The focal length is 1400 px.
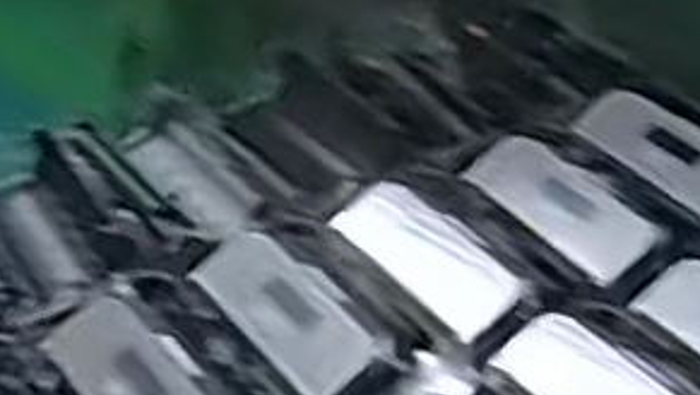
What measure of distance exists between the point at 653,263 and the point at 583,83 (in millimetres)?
122

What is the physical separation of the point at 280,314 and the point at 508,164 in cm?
11.8

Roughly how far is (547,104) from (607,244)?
101 mm

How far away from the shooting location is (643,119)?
55.7 cm

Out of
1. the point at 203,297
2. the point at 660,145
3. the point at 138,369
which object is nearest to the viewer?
the point at 138,369

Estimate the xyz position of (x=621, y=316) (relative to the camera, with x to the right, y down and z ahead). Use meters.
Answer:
(0.091, 0.040, 0.478)

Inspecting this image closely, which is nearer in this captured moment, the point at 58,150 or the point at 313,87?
the point at 58,150

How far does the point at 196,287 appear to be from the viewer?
476mm

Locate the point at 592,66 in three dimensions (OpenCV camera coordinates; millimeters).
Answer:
(102, -55, 593)

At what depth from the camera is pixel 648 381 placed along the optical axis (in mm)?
435

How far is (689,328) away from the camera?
1.526 feet

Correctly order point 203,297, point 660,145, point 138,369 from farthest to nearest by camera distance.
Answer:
point 660,145
point 203,297
point 138,369

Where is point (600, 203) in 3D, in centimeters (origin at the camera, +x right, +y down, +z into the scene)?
(8.9, 0.2, 50.6)

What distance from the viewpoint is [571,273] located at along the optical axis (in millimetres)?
492

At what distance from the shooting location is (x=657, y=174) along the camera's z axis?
0.537 m

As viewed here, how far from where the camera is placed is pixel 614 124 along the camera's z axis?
0.561m

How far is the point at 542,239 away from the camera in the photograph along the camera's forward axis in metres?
0.503

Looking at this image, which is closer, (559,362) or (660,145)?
(559,362)

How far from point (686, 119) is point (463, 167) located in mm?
96

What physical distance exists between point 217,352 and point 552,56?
0.225 metres

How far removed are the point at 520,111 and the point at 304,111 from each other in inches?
3.52

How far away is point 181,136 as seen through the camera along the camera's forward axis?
55.8 cm

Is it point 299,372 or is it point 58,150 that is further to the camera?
point 58,150
